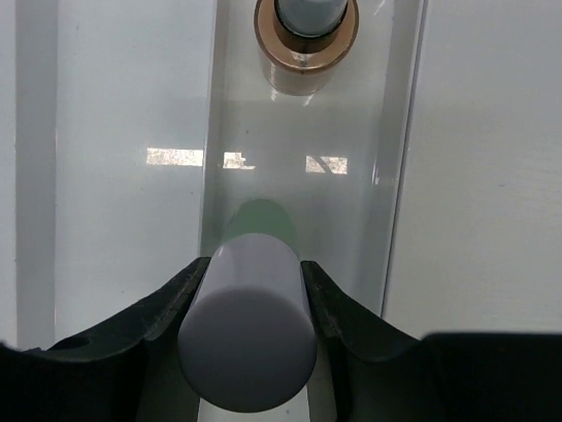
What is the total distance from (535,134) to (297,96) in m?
0.119

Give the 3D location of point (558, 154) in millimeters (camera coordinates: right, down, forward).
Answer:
(138, -28, 202)

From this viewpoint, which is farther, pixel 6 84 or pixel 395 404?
pixel 6 84

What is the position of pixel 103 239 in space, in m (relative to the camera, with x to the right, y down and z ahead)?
(-0.089, 0.015, 0.200)

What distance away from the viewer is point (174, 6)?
18.8 centimetres

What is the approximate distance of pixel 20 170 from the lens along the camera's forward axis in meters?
0.195

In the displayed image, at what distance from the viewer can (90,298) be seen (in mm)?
204

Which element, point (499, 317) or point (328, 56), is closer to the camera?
point (328, 56)

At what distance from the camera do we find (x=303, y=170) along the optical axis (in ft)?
0.651

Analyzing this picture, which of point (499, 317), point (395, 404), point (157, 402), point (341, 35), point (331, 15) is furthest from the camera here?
point (499, 317)

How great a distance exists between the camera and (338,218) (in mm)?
202

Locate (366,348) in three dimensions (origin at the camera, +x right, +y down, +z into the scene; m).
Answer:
(0.015, 0.024, 0.069)

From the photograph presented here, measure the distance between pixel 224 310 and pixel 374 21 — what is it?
0.164 metres

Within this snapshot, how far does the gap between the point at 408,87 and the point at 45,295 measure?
21.1cm

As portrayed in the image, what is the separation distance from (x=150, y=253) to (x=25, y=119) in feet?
0.289

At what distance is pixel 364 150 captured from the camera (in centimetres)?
19.8

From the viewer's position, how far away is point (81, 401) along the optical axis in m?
0.052

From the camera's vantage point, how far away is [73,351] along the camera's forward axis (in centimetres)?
6.3

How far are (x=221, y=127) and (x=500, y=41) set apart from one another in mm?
140

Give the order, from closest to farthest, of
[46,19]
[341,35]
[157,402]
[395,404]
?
[395,404]
[157,402]
[341,35]
[46,19]

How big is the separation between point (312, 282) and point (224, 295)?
0.039 metres

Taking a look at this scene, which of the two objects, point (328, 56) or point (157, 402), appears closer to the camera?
point (157, 402)

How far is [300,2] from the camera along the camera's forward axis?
0.339 ft
